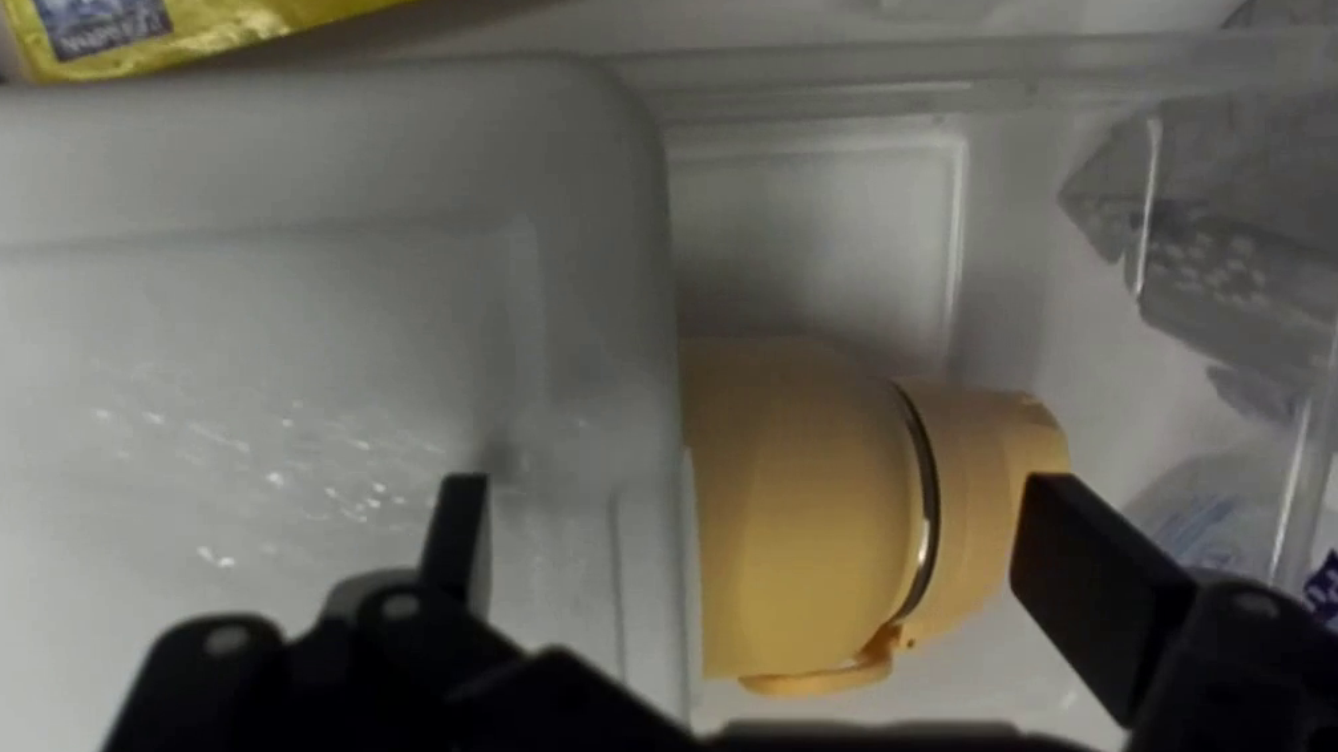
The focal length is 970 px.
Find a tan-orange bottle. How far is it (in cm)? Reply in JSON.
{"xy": [811, 502], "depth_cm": 23.5}
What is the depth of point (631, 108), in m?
0.146
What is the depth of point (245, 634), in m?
0.108
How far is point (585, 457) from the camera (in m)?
0.160
